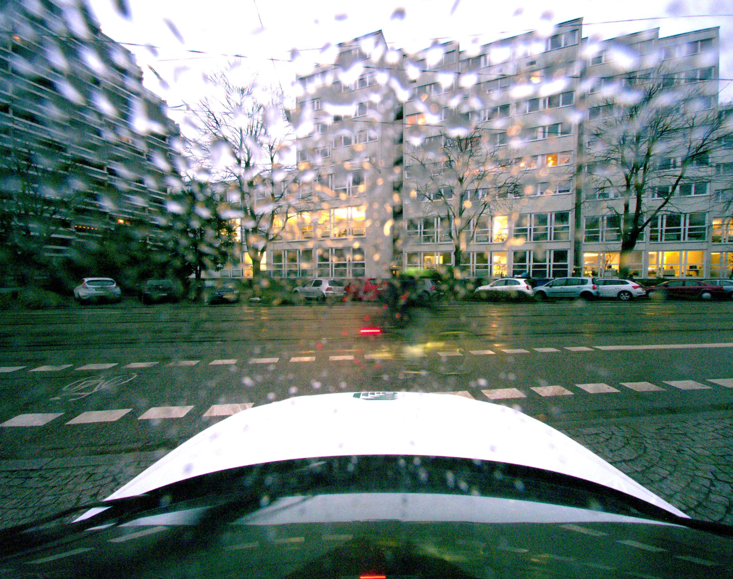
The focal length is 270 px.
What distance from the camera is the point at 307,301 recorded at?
52.3ft

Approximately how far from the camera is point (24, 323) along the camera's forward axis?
350 inches

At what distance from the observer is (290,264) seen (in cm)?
3129

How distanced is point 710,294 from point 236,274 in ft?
132

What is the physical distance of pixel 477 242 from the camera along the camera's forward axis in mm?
29792

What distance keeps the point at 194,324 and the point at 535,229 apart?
34534mm

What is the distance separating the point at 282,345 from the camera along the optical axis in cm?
602

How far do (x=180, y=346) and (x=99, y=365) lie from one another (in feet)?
4.21

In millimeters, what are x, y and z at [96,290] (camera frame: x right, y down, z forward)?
(-15280, 147, 15255)

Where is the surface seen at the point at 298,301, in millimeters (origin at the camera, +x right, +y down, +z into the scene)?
(-4072, 749, 15186)

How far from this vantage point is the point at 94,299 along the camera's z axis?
15260 mm

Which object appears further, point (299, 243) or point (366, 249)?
point (299, 243)

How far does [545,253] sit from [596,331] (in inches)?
1110

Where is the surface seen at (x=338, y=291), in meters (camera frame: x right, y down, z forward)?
(-2.01, 0.21, 16.60)

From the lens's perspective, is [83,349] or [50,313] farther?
[50,313]

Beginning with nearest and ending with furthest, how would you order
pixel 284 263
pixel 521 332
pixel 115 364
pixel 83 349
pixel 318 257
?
pixel 115 364 < pixel 83 349 < pixel 521 332 < pixel 318 257 < pixel 284 263

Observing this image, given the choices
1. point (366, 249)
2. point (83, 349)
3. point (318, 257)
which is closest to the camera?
point (83, 349)

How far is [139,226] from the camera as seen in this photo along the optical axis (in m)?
46.4

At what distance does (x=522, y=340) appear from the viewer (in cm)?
630

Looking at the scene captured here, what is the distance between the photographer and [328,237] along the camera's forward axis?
26.6 meters

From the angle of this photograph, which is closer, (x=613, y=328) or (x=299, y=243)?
(x=613, y=328)

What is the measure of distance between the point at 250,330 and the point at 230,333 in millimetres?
485

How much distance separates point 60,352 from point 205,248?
16.2 meters
